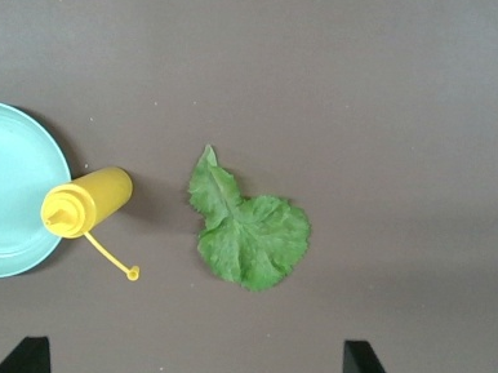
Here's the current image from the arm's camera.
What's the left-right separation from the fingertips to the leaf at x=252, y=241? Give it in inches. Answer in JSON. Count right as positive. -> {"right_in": 1.4}
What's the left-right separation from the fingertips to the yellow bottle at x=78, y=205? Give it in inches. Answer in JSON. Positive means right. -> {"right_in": -4.6}
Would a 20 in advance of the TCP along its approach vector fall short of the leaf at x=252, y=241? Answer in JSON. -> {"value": false}
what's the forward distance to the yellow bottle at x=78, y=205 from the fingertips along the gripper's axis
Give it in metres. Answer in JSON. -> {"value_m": 0.254}
